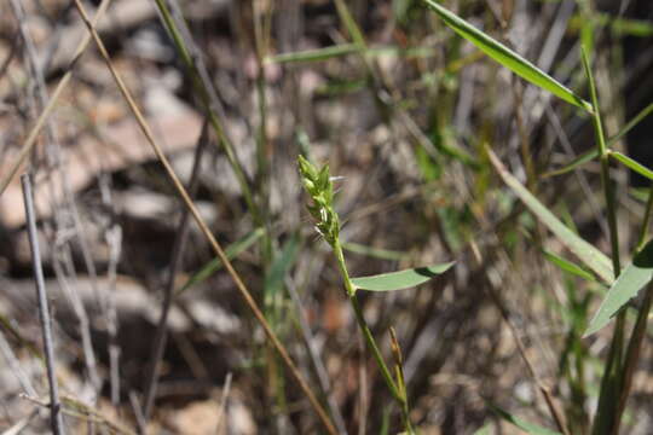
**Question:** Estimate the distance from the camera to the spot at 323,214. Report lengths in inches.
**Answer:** 8.3 in

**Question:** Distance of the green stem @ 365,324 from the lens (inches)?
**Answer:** 8.9 in

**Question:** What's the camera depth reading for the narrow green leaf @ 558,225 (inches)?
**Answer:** 10.6 in

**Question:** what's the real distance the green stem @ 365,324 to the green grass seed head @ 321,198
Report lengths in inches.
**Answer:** 1.3 in

